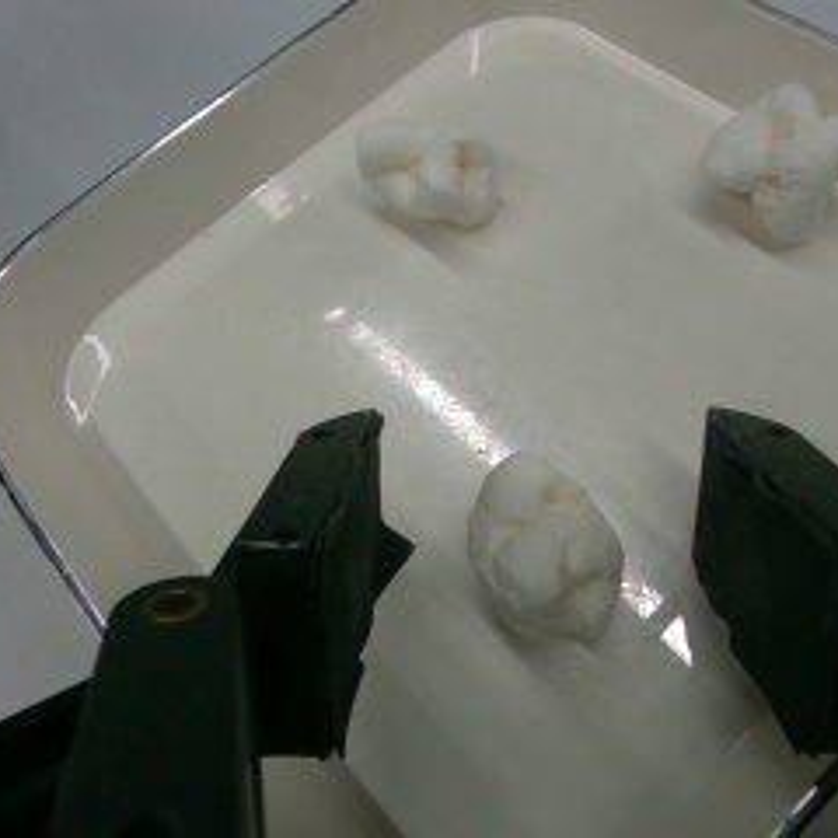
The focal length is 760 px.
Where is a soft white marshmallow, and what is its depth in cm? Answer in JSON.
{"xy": [542, 539], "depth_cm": 9.9}
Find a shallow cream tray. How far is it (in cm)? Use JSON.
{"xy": [225, 305], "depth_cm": 14.7}
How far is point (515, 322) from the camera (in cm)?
13.4
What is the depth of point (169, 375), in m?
0.142
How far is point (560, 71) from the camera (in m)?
0.160
